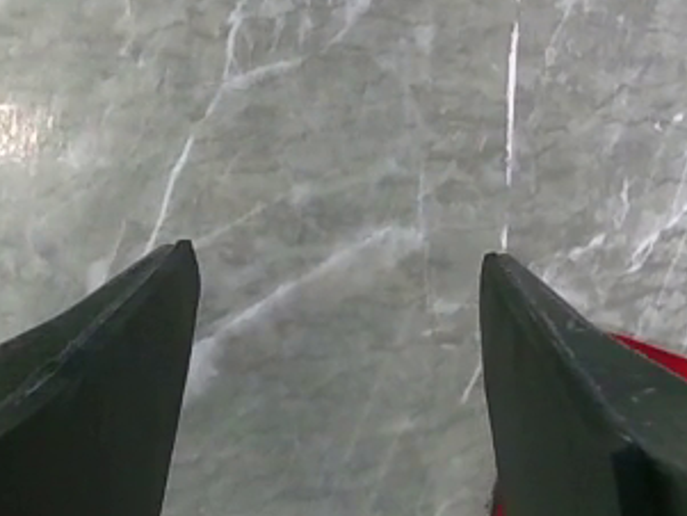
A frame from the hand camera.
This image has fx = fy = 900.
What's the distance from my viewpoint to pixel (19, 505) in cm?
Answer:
Roughly 8.2 centimeters.
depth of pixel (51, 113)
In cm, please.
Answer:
Roughly 28.6 centimeters.
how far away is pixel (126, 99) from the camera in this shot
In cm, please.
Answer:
Roughly 29.3 centimeters.
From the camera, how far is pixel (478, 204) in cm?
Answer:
Roughly 33.5 centimeters.
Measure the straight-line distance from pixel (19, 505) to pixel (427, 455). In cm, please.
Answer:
Roughly 26.3 centimeters.
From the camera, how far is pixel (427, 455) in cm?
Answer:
Roughly 33.3 centimeters.
